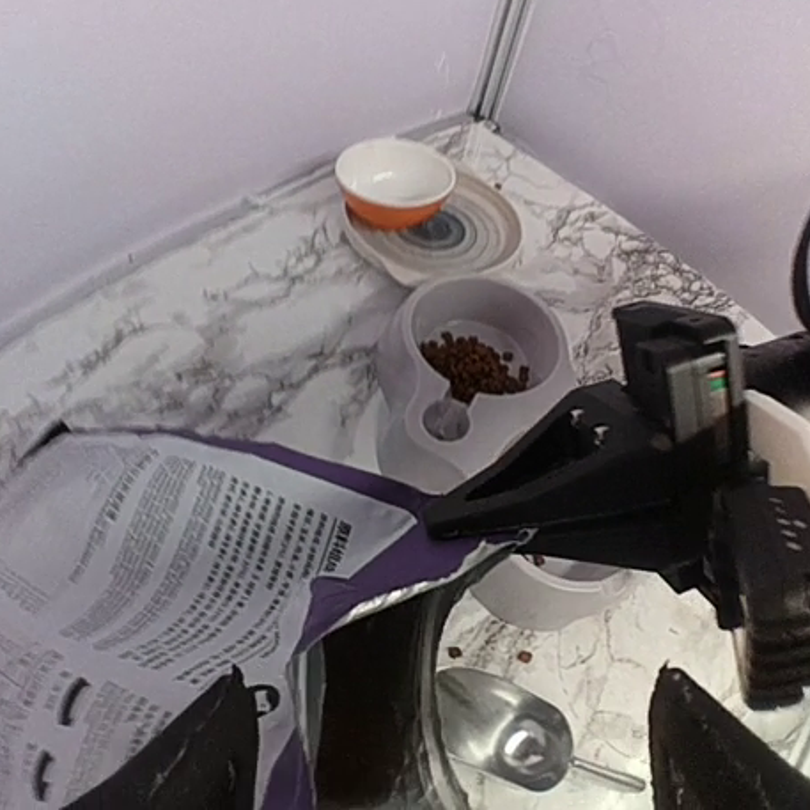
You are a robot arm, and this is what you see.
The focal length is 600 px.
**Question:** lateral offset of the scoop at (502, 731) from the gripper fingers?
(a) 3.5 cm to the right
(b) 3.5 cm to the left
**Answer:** a

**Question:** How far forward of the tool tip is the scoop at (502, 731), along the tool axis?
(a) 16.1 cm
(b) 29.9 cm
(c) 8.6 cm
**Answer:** a

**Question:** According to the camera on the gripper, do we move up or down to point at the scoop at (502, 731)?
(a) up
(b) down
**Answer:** b

